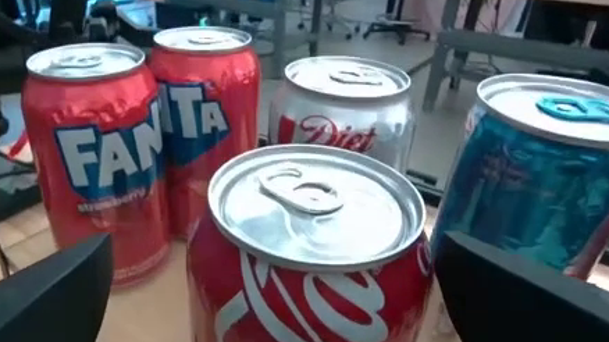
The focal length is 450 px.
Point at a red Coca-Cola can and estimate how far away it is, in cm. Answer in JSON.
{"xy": [306, 296], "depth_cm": 9.7}
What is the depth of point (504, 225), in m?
0.144
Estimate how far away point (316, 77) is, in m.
0.195
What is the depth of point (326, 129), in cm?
18.0
